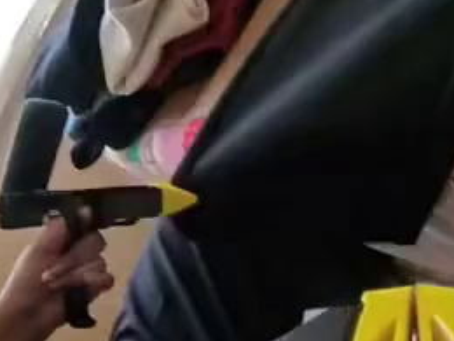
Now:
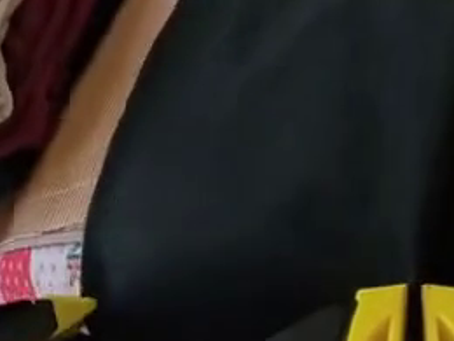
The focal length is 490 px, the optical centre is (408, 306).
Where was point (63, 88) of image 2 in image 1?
[247, 7]
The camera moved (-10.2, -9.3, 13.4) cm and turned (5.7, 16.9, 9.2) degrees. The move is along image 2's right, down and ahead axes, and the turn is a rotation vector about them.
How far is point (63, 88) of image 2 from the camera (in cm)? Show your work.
In image 1: (247, 7)
Lens distortion: too large to triangulate
Depth by eye ~ 52.1 cm
